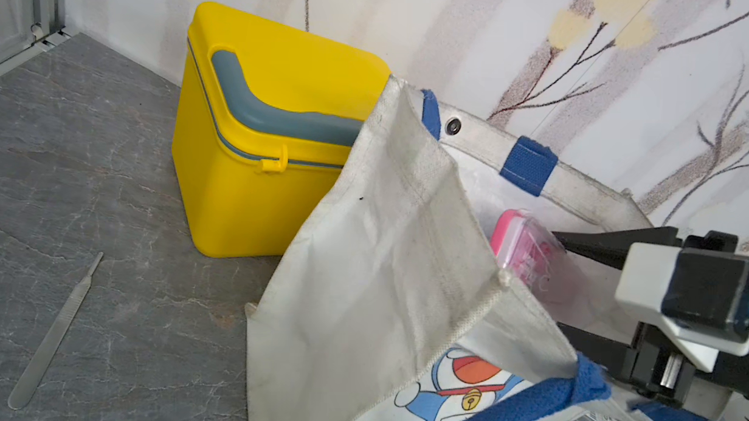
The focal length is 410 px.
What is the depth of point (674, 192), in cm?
55.2
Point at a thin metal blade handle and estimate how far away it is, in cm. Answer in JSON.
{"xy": [31, 378], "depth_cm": 26.1}
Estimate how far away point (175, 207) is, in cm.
39.0
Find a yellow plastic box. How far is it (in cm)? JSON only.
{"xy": [282, 92], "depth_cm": 30.5}
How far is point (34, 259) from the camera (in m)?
0.303
